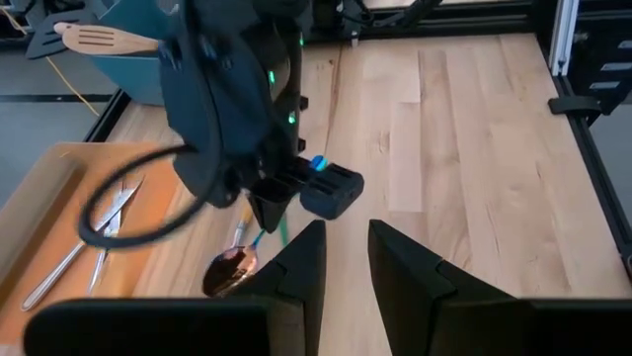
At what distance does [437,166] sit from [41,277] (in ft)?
1.787

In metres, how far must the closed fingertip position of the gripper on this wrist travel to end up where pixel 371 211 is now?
0.304

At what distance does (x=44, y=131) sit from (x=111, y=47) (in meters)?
2.036

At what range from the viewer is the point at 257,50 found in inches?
6.58

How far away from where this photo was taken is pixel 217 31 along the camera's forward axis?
15.7 cm

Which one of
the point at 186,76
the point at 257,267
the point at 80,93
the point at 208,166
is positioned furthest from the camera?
the point at 80,93

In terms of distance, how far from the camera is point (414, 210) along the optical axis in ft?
1.315

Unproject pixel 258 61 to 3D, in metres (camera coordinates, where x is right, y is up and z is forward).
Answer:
(-0.031, 0.062, 0.164)

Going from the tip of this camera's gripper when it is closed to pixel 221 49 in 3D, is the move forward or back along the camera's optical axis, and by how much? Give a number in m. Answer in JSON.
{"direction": "forward", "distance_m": 0.052}

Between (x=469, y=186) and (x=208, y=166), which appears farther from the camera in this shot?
(x=469, y=186)

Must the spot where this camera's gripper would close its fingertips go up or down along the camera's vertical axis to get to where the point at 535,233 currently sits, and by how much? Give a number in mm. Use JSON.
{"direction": "down", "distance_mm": 41}

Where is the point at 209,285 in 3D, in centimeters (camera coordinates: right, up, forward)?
(-12.6, -12.0, 37.0)

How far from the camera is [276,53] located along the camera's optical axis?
187 millimetres

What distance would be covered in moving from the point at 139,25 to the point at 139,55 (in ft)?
0.393

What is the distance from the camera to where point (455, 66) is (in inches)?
21.00

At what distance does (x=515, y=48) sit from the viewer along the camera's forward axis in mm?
539

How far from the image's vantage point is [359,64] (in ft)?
1.861

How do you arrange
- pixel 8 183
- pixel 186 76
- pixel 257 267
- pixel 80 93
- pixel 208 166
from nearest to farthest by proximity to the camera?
1. pixel 186 76
2. pixel 208 166
3. pixel 257 267
4. pixel 8 183
5. pixel 80 93

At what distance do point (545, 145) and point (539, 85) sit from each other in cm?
12.1

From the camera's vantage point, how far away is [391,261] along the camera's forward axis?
8.0 centimetres

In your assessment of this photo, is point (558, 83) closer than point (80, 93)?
Yes

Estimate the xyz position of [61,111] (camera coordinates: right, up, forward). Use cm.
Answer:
(-167.3, 45.7, 205.9)

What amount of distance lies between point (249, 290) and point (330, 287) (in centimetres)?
31.6

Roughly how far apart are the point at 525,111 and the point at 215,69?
46.6cm

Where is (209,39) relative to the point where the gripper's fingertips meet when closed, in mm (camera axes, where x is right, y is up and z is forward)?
(-64, 90, 49)

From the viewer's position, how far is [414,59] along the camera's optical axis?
55.7 cm
